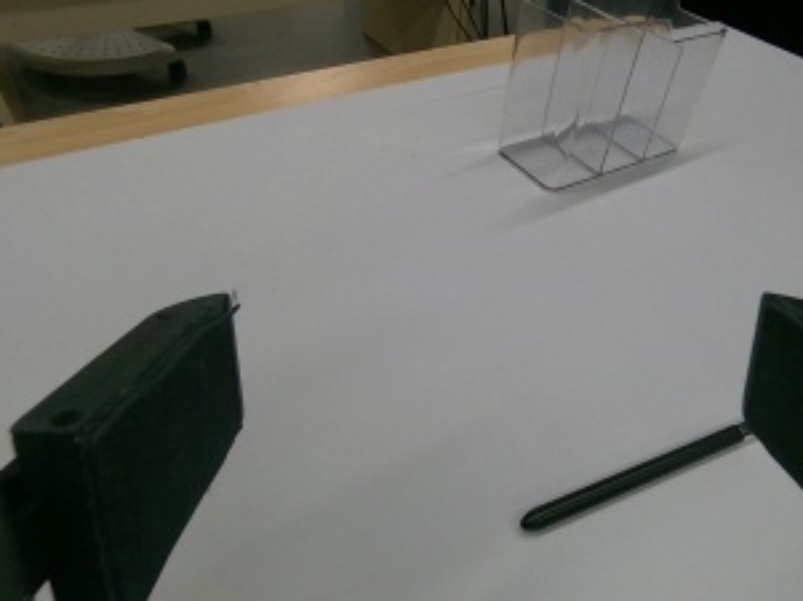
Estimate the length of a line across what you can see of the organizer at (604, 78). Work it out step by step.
Real size ≈ 13.5 cm
Edges: (506, 96), (710, 71)
Size in pixels = √((710 − 506)² + (96 − 71)²) = 206 px
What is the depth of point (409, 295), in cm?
29.0
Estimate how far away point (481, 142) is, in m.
0.406
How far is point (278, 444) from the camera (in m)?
0.224
